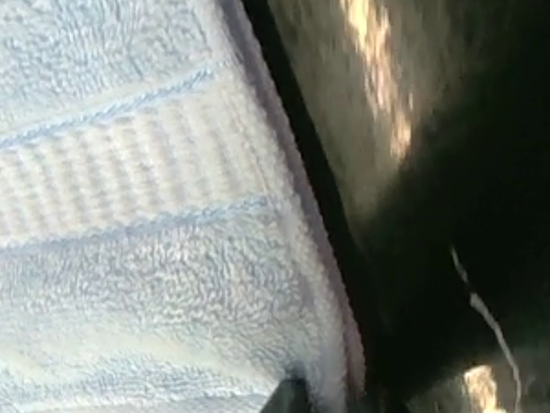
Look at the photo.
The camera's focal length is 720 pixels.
Who is nearer to the camera, the surface at (160, 223) or the surface at (444, 57)? Use a full sentence.
Answer:
In the comparison between the surface at (160, 223) and the surface at (444, 57), the closer to the camera is the surface at (444, 57).
Report the depth value at the surface at (272, 114). Use a full sentence.
Answer:
From the viewpoint of this photo, the surface at (272, 114) is 119 mm away.
How far is the surface at (165, 353) from me, looking through this camera? Tell me briefly.
Answer:
The depth of the surface at (165, 353) is 156 mm.
Which one's further back, the surface at (479, 133) or the surface at (349, 232)? Use a full sentence.
Answer:
Of the pair the surface at (479, 133) and the surface at (349, 232), the one farther out is the surface at (349, 232).
Estimate the camera's range to the surface at (220, 11). Use a full sentence.
Answer:
Along the camera's viewing axis, the surface at (220, 11) is 113 mm out.
